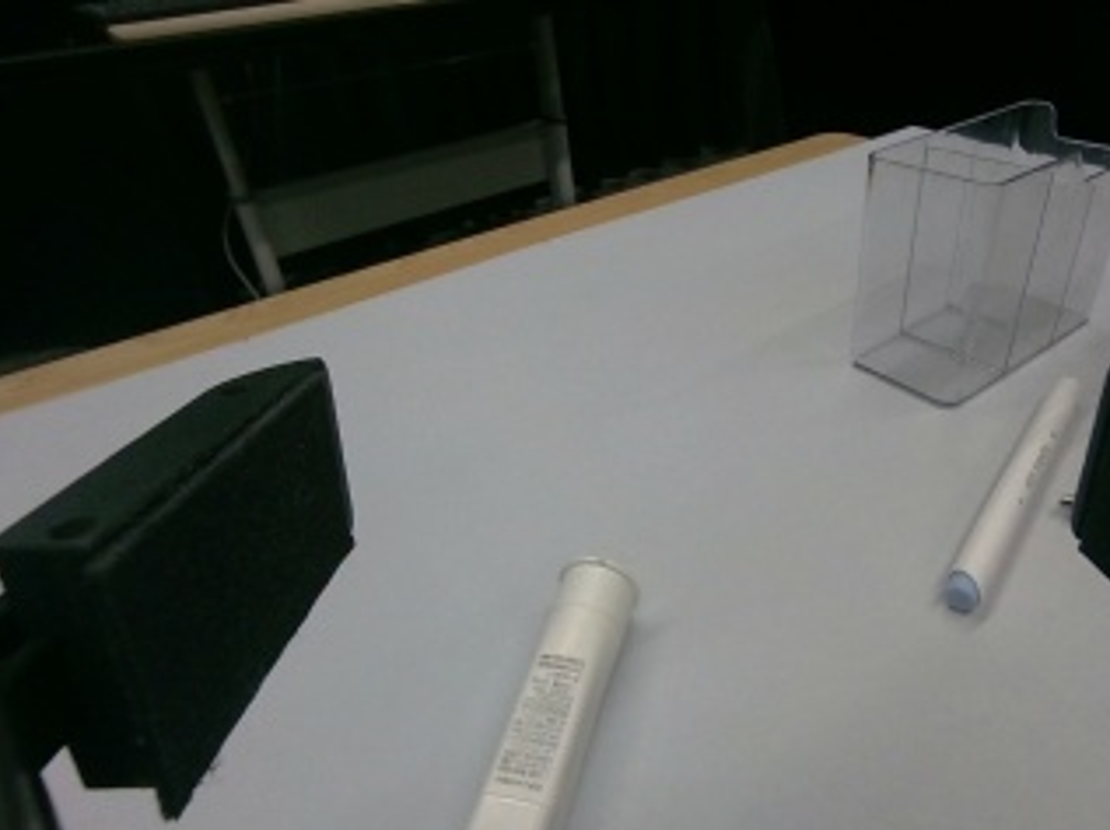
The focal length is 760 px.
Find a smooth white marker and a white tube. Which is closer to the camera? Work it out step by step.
Smooth white marker: at (985, 551), depth ≈ 25.3 cm
White tube: at (544, 744), depth ≈ 19.7 cm
Comparison: 19.7 < 25.3
Closer to the camera: white tube
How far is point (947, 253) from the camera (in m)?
0.308
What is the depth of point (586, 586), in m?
0.236
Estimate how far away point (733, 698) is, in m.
0.228
